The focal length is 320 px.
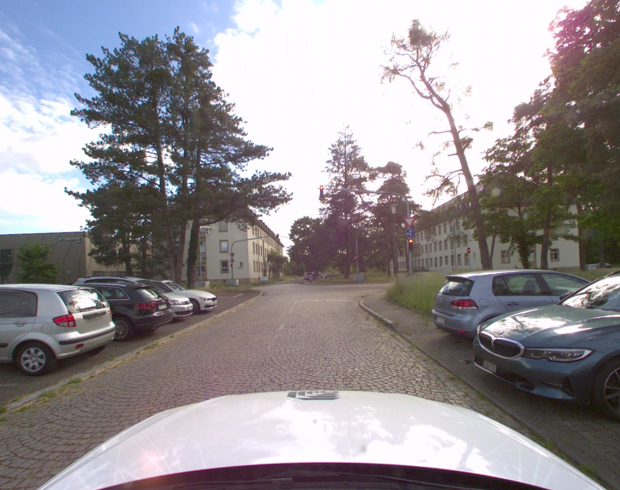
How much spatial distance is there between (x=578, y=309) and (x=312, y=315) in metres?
8.00

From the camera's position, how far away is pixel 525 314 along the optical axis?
4.17 meters

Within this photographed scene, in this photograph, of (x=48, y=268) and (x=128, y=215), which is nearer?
(x=128, y=215)

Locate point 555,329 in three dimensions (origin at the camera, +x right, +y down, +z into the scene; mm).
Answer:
(2810, 955, 3566)

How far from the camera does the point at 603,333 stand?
3.23 metres

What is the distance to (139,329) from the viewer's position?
25.7 ft

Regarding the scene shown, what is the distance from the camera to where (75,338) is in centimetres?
529

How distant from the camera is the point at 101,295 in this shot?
6469mm

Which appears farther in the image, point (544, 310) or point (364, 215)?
point (364, 215)

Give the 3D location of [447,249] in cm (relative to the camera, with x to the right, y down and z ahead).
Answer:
(2951, 104, 6817)

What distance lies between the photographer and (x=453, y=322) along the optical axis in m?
6.10

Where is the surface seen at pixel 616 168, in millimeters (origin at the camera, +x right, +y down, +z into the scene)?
(6586, -1614, 6959)

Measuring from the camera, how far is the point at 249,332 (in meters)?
8.31

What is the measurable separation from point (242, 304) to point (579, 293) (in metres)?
15.0

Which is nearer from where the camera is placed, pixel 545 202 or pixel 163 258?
pixel 545 202

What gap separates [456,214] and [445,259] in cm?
5140

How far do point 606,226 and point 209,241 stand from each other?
4995cm

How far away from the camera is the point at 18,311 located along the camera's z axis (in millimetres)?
5224

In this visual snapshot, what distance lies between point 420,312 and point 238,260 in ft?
155

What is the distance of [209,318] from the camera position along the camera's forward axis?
477 inches

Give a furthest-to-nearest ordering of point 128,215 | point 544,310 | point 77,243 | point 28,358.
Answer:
point 77,243, point 128,215, point 28,358, point 544,310

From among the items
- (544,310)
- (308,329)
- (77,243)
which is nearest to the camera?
(544,310)

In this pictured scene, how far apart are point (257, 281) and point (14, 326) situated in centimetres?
4662
